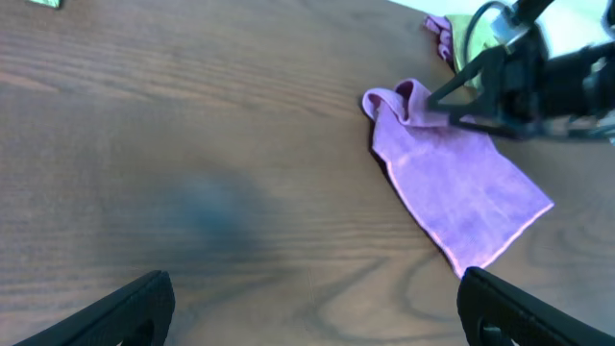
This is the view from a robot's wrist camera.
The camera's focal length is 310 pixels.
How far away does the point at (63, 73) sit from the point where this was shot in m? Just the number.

0.275

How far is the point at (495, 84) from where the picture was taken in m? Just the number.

0.276

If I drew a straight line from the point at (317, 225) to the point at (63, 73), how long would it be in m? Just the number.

0.268

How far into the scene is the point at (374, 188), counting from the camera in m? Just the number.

0.358

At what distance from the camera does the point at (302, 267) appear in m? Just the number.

0.273

